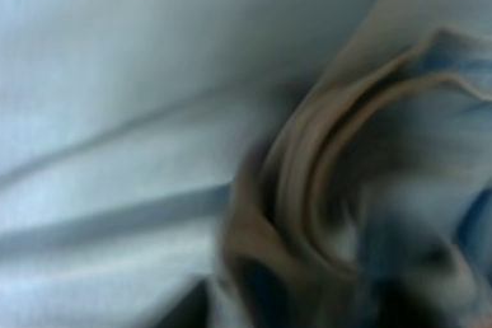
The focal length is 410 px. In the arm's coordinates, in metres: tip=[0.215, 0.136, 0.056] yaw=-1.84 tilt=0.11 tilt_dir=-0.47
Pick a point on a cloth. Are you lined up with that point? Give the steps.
Cloth: at (113, 45)
Spot straight below the gripper: (290, 216)
Gap right in the image ≈ -0.057 m
Gap up in the image ≈ 0.052 m
Image right, in the arm's axes = (cos(yaw), sin(yaw)) = (cos(-1.84), sin(-1.84)) = (-0.266, -0.964)
Image up, in the arm's axes = (-sin(yaw), cos(yaw)) = (0.964, -0.266)
Move = gap right * image right + gap up * image up = -0.057 * (-0.266, -0.964) + 0.052 * (0.964, -0.266) = (0.065, 0.041) m
Goal = tip + move = (0.215, 0.136) + (0.065, 0.041) = (0.280, 0.177) m
Length of the move = sqrt(0.065^2 + 0.041^2) = 0.077 m
Lined up (within 0.02 m)? 0.077 >= 0.02, so no
